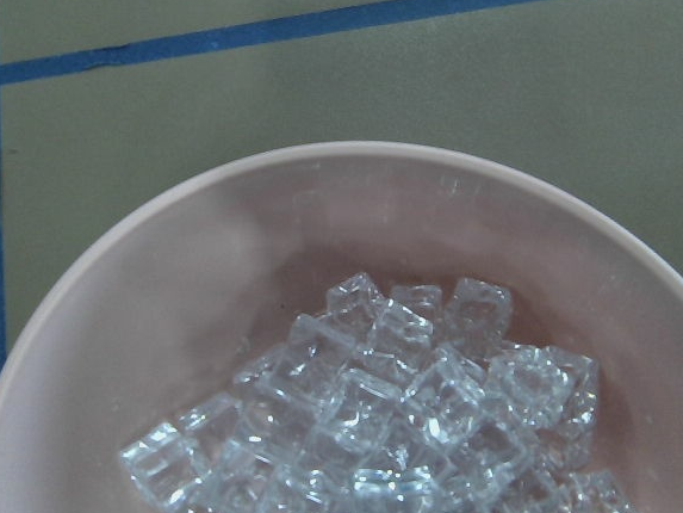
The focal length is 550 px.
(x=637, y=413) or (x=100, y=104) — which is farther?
(x=100, y=104)

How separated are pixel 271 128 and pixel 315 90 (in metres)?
0.025

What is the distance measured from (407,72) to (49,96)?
166 millimetres

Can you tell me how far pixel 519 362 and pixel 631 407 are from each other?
3.6cm

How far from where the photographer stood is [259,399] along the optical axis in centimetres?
19.2

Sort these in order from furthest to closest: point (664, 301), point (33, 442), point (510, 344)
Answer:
point (510, 344) → point (33, 442) → point (664, 301)

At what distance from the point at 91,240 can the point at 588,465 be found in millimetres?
221

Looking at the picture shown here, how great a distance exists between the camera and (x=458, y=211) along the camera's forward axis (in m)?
0.154

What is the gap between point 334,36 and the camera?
0.778 ft

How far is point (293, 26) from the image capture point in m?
0.240

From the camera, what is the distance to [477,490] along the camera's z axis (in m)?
0.166

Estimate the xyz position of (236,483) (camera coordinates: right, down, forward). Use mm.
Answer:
(-35, 76, 185)

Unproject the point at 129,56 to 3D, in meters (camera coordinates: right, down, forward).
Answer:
(-0.097, -0.091, 0.252)

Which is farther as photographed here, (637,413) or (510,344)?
(510,344)

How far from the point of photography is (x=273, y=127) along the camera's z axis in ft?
0.787

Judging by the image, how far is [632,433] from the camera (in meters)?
0.170

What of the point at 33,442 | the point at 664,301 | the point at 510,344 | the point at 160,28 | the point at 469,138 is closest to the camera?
the point at 664,301

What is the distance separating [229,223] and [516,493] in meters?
0.119

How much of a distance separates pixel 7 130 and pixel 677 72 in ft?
0.964

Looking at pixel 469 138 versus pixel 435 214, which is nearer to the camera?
pixel 435 214

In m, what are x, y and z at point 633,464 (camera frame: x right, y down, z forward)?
(0.092, 0.066, 0.172)

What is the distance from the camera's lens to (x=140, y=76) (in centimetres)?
25.1

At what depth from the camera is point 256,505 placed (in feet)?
0.595
